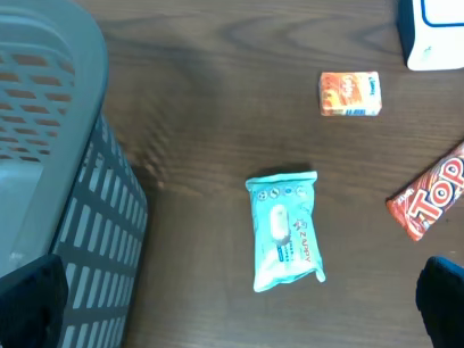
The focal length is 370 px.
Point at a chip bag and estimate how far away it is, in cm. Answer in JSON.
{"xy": [288, 258], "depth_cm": 39.2}
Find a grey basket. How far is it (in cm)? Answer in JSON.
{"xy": [5, 184], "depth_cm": 46.9}
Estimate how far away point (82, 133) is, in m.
0.19
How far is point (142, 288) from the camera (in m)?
0.42
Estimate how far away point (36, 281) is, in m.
0.09
